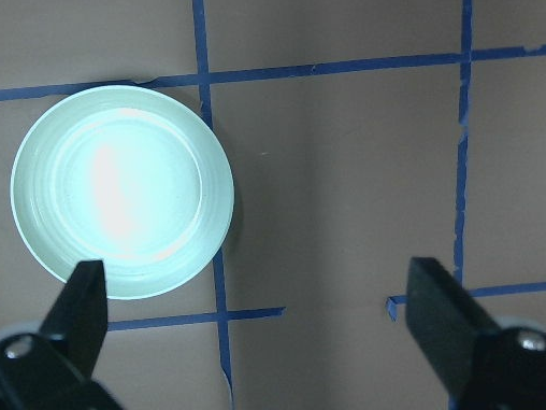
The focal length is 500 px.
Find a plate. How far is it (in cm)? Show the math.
Position in the image: (124, 189)
Edges: (17, 152), (228, 230)
Apparent span = √((228 - 17)² + (230 - 152)²) = 225 px
Physical span ≈ 20.1 cm
Distance from the camera = focal length · physical span / apparent span = 500 · 20.1 / 225 = 44.7 cm
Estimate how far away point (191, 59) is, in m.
0.450
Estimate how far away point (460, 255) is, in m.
0.501
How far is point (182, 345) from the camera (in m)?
0.512
